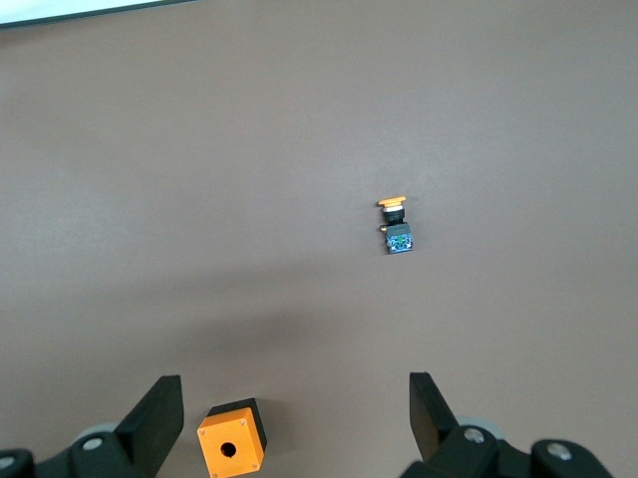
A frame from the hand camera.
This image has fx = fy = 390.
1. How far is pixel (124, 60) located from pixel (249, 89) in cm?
Around 19.3 centimetres
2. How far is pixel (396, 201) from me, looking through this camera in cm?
Around 53.3 centimetres
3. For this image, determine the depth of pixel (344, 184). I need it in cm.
Around 56.4 centimetres
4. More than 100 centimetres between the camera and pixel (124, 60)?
No
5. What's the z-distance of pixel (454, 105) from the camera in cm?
Around 55.0 centimetres
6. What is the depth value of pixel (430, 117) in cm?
Around 55.3 centimetres
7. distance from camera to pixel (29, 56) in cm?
Around 57.1 centimetres
